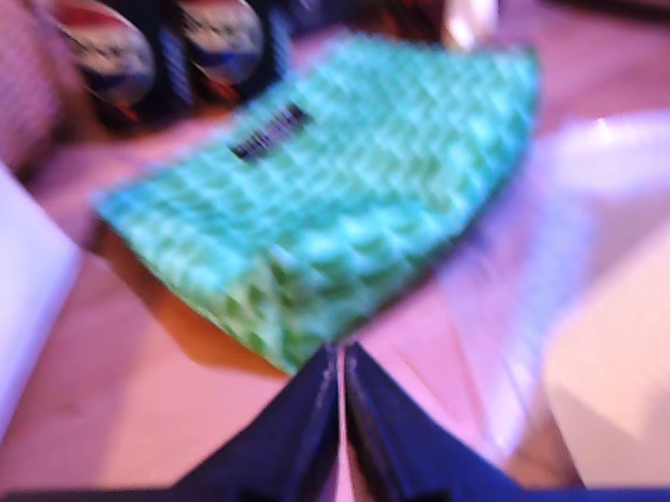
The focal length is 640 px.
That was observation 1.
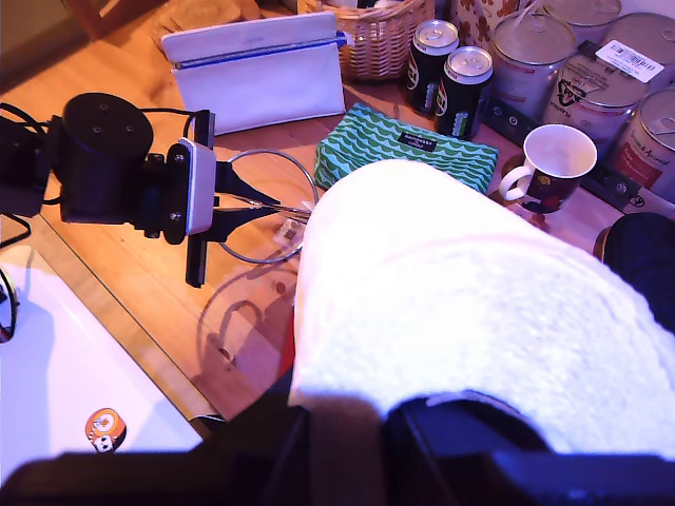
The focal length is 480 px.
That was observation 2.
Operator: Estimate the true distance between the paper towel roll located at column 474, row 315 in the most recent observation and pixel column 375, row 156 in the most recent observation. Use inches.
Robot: The estimated distance from pixel column 375, row 156 in the most recent observation to the paper towel roll located at column 474, row 315 in the most recent observation is 22.9in.
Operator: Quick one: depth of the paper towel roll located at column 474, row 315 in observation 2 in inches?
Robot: In camera coordinates, the paper towel roll located at column 474, row 315 in observation 2 has a depth of 3.3in.
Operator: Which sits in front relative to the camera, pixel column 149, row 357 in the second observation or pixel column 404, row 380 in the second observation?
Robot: The nearer to the camera, of pixel column 149, row 357 in the second observation and pixel column 404, row 380 in the second observation, is pixel column 404, row 380 in the second observation.
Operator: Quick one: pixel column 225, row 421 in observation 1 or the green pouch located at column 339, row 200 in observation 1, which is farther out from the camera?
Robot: Of the pair the green pouch located at column 339, row 200 in observation 1 and pixel column 225, row 421 in observation 1, the one farther out is the green pouch located at column 339, row 200 in observation 1.
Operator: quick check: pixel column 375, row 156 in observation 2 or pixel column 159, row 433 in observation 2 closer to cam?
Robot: For pixel column 375, row 156 in observation 2 versus pixel column 159, row 433 in observation 2, closer to the camera is pixel column 159, row 433 in observation 2.
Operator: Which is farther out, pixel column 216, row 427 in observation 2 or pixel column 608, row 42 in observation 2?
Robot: Measured from the camera, the farther of pixel column 216, row 427 in observation 2 and pixel column 608, row 42 in observation 2 is pixel column 608, row 42 in observation 2.
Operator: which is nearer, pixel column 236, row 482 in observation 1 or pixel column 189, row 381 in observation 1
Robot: Depth-wise, of pixel column 236, row 482 in observation 1 and pixel column 189, row 381 in observation 1, the nearer is pixel column 236, row 482 in observation 1.
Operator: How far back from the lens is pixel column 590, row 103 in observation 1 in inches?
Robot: The depth of pixel column 590, row 103 in observation 1 is 15.9in.
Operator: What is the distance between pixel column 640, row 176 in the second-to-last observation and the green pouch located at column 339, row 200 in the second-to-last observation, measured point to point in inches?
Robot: As the crow flies, pixel column 640, row 176 in the second-to-last observation to the green pouch located at column 339, row 200 in the second-to-last observation is 6.5in.
